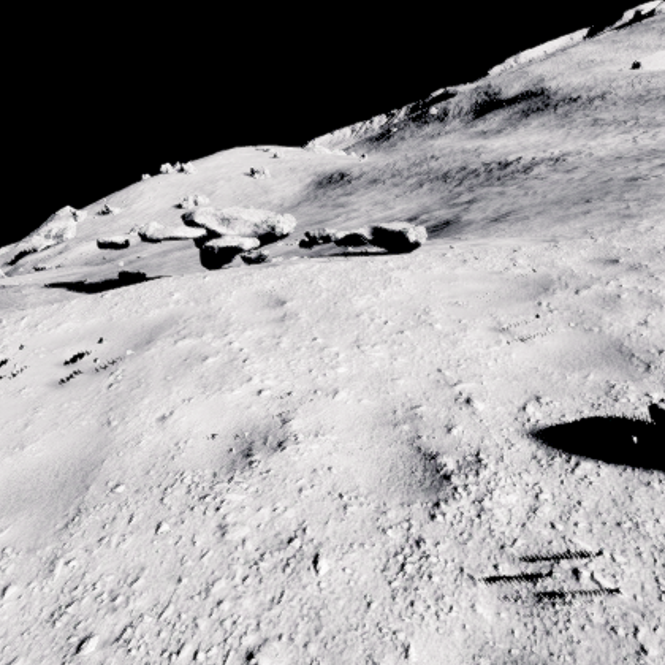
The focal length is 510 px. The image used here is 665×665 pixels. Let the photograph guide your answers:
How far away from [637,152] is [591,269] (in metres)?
33.5

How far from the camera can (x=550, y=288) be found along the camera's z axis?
577 centimetres

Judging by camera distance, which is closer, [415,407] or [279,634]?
[279,634]

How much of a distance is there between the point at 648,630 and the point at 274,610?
5.23ft

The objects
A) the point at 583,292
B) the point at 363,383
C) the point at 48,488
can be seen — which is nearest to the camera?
the point at 48,488

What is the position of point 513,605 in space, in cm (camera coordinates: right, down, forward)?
(84, 126, 228)

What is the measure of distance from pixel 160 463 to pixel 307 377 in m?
1.31

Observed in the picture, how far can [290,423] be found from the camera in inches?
139

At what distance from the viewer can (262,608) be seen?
2.29m

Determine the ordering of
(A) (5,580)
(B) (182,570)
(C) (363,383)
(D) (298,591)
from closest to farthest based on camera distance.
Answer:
(D) (298,591) < (B) (182,570) < (A) (5,580) < (C) (363,383)

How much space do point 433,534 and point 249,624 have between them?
3.39 ft

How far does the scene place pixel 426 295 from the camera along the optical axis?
5594 mm

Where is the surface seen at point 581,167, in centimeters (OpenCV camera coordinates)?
(1605, -1059, 3271)

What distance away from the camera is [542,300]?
5.49m

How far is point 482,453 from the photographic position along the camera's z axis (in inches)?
128

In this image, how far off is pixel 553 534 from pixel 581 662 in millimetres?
701

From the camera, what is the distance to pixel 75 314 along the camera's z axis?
552cm

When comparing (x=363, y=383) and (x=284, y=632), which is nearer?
(x=284, y=632)

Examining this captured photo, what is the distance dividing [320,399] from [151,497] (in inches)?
53.2

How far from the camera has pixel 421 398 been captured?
3.81 metres

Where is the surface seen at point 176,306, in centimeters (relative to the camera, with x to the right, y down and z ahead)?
(-162, -26, 531)

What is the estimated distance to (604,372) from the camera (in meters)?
4.00

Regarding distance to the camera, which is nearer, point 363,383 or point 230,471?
point 230,471
